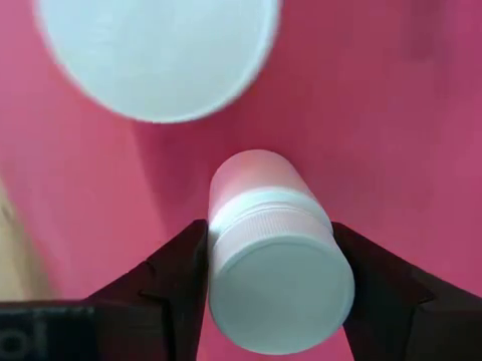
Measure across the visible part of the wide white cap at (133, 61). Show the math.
Real size ≈ 3.7 cm
Endpoints: (55, 61), (263, 61)
Size in pixels = 263 − 55 = 208 px
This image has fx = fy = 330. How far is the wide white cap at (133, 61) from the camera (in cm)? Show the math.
Depth = focal length × real size / size in pixels = 330 × 3.7 / 208 = 5.9 cm
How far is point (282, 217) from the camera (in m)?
0.08
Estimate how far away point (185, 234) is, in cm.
9.3
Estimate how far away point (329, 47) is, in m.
0.12
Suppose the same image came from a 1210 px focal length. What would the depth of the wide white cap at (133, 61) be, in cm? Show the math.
Depth = focal length × real size / size in pixels = 1210 × 3.7 / 208 = 21.5 cm
